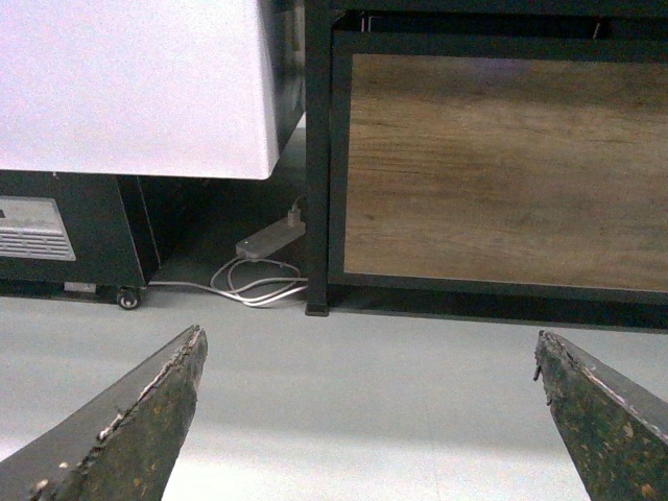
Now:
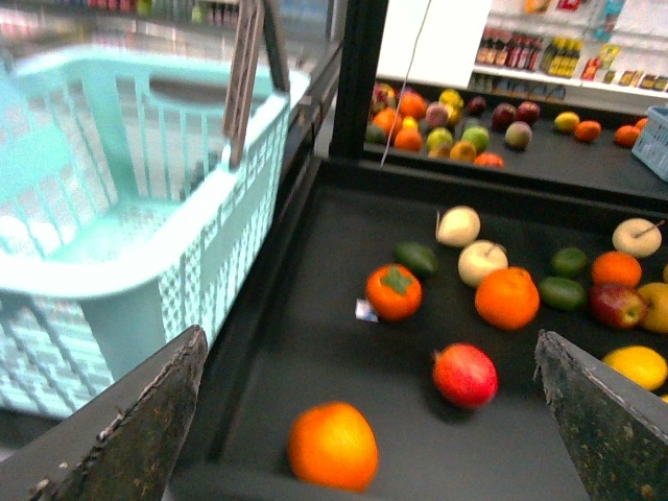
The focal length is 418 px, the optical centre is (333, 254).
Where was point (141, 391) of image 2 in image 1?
on the gripper
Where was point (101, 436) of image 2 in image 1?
on the gripper
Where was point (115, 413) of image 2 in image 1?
on the gripper
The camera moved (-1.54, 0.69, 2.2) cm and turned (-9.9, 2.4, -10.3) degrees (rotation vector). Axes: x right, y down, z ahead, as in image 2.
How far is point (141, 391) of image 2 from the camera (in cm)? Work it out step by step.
In image 1: it moves with the camera, so can't triangulate
Estimated depth ≈ 7.4 cm
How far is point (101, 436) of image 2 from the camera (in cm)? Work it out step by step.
In image 1: it moves with the camera, so can't triangulate
Estimated depth ≈ 6.4 cm
